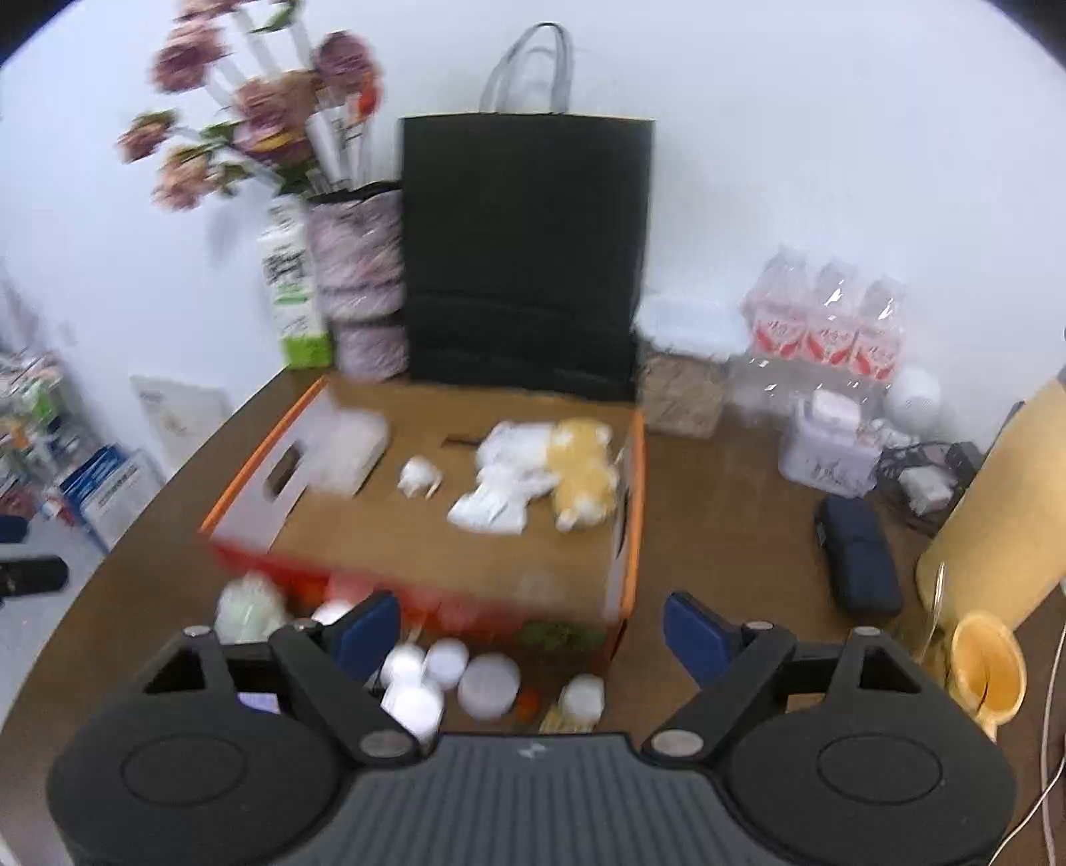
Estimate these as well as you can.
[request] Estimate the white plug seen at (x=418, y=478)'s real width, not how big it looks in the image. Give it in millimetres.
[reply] roughly 37 millimetres
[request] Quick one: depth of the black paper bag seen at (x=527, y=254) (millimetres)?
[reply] The depth is 436 millimetres.
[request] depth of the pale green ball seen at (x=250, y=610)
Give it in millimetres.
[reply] Roughly 303 millimetres.
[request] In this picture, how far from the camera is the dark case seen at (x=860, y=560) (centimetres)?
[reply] Roughly 36.8 centimetres.
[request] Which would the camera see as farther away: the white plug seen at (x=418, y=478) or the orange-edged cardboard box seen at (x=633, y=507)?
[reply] The white plug is the more distant one.
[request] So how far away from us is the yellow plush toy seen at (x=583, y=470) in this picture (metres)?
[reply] The depth is 0.410 metres.
